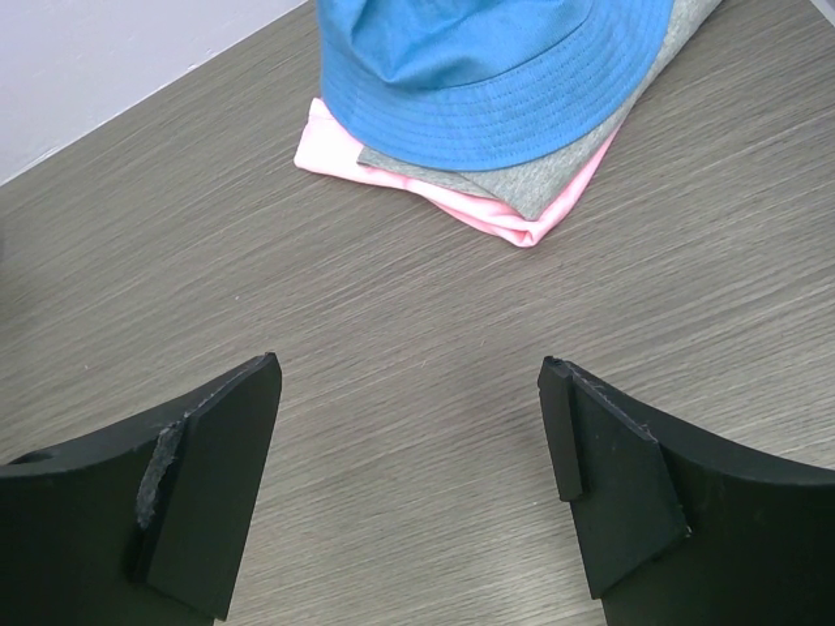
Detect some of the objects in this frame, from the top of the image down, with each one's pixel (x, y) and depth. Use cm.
blue bucket hat: [458, 85]; 30.5 cm
pink folded cloth: [325, 148]; 38.4 cm
gray folded cloth: [529, 188]; 30.1 cm

